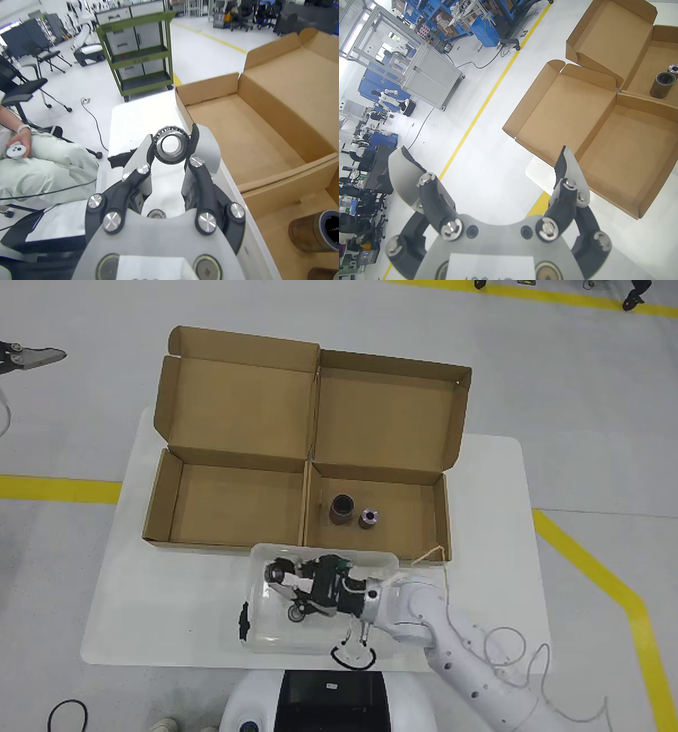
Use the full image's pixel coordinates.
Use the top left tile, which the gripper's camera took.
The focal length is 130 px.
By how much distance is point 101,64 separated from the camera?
2.599 m

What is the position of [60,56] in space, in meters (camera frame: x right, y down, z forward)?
(-2.717, -2.020, 3.079)

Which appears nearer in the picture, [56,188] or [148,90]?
[56,188]

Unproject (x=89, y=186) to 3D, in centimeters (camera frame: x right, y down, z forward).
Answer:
(-41.3, 28.2, 67.8)

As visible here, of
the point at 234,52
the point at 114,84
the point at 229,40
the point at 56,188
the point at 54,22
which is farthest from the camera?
the point at 54,22

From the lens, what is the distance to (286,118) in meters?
0.263

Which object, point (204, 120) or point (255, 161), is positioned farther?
point (204, 120)

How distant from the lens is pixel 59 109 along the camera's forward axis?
1.723 metres

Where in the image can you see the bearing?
[171, 144]

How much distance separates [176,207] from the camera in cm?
23.8

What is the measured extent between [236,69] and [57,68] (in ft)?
12.944

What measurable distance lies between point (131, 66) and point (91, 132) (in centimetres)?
94.4

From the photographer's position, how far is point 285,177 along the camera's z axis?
173mm

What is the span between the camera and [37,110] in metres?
1.810

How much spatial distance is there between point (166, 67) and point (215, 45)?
5.039 feet

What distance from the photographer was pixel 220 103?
393 millimetres

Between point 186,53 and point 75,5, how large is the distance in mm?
2453

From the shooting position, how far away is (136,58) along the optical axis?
4.156 feet
